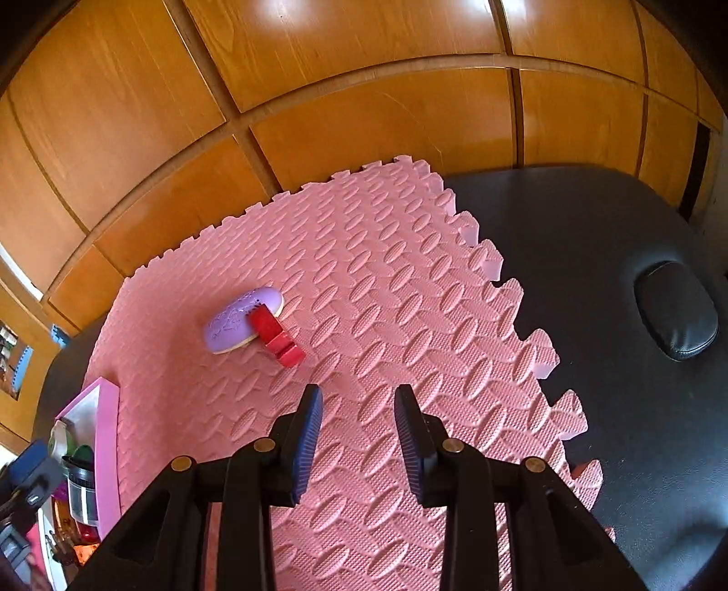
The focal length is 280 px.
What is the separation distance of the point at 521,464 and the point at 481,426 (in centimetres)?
7.0

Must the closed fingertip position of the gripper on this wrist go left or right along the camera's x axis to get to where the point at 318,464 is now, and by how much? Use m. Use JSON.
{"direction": "left", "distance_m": 0.025}

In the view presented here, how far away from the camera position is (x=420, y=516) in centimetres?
11.7

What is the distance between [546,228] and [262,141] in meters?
0.359

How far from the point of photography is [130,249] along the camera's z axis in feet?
1.280

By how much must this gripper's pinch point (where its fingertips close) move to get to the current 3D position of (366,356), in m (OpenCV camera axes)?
(0.004, -0.011, 0.056)

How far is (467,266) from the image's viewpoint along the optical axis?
20.4 centimetres

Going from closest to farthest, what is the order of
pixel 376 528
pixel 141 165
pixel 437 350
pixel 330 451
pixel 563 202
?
pixel 376 528
pixel 330 451
pixel 437 350
pixel 563 202
pixel 141 165

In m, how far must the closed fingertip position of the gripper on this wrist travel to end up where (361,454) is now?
0.046

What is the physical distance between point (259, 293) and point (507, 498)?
0.206 meters

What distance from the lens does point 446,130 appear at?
319 millimetres

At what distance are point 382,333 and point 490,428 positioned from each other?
0.311 ft

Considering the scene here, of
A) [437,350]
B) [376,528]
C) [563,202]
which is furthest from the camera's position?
[563,202]

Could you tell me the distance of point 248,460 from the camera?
0.222ft

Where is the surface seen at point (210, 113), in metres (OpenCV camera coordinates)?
(-0.194, -0.269, 0.257)

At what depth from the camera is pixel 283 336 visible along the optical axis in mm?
176

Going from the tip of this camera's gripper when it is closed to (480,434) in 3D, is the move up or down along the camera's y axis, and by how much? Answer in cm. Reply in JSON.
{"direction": "down", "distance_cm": 2.8}

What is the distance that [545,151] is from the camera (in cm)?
32.6

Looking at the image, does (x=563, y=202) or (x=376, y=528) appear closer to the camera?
(x=376, y=528)

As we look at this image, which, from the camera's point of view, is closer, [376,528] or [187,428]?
[376,528]

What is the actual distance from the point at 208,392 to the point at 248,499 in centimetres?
17.9

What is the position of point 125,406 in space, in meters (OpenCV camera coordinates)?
(-0.260, 0.100, 0.221)

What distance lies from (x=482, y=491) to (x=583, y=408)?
0.391 ft

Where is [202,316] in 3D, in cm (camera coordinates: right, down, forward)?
(-16.3, -0.1, 26.2)

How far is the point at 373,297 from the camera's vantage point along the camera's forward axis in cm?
21.2

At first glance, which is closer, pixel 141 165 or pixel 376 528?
pixel 376 528

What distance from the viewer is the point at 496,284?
19.0 centimetres
